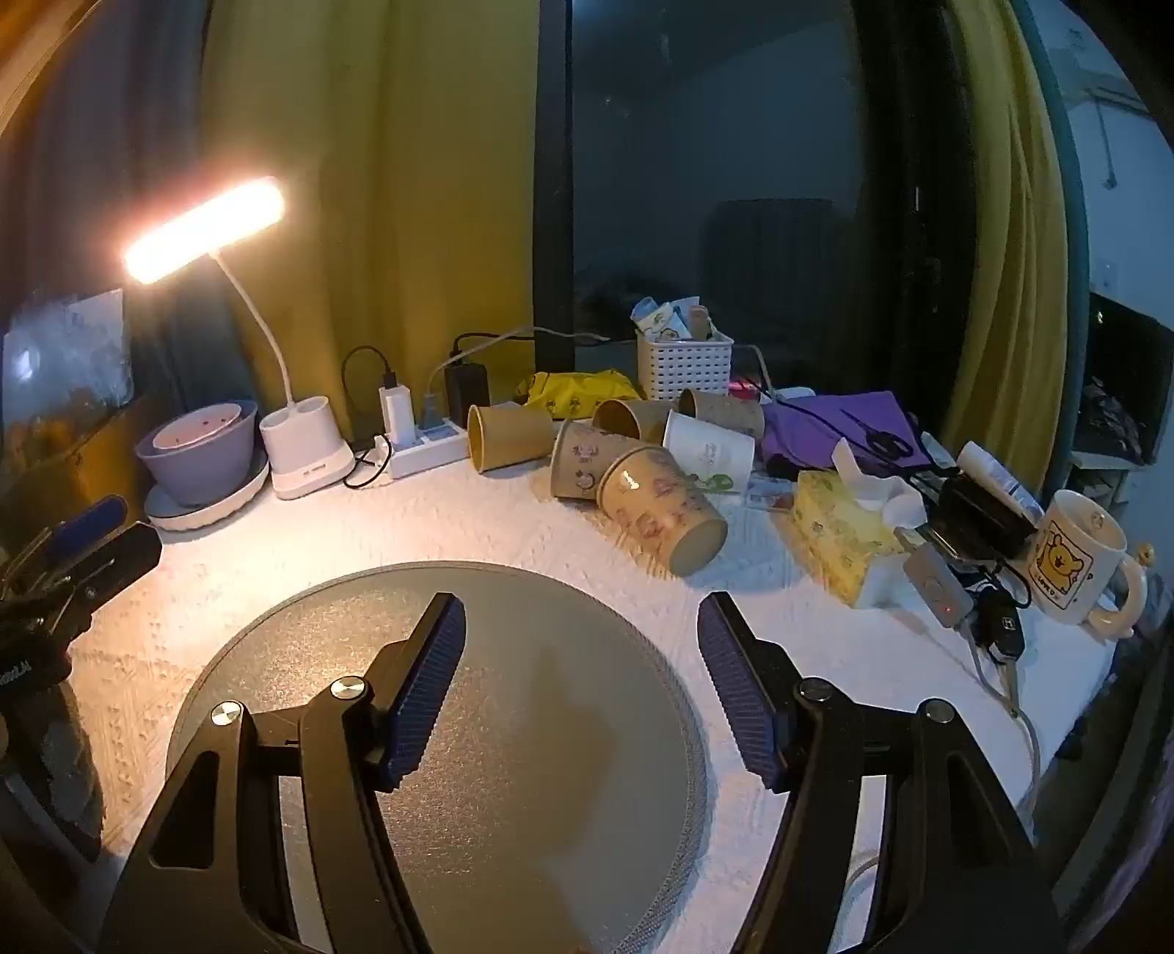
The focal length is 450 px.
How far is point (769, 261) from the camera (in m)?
0.78
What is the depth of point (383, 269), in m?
0.42
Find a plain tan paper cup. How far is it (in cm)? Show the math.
Position in the image: (507, 435)
Endpoints: (510, 404), (511, 463)
Size in the image = √((511 − 510)² + (463 − 404)²) = 59 px
Real size ≈ 6.0 cm
Distance from the camera = focal length × real size / size in the image = 450 × 6.0 / 59 = 45.8 cm
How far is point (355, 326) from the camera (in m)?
0.45
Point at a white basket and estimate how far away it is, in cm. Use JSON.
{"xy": [670, 365], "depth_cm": 48.1}
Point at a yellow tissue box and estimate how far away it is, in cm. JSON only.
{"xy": [853, 555], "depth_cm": 26.4}
